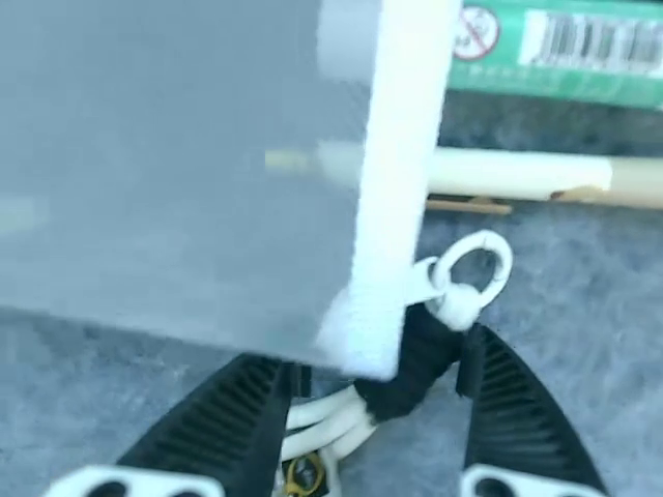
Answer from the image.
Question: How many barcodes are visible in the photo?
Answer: There is one barcode visible.

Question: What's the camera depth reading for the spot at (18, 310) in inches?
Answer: About 5.5 inches from the camera.

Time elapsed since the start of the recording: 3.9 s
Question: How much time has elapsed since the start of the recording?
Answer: The elapsed time is 3.9 s.

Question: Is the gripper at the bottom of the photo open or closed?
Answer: The gripper is open.

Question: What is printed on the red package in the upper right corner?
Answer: The package is green, not red.

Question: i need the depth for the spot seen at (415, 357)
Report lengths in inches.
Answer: Depth: 4.5 inches.

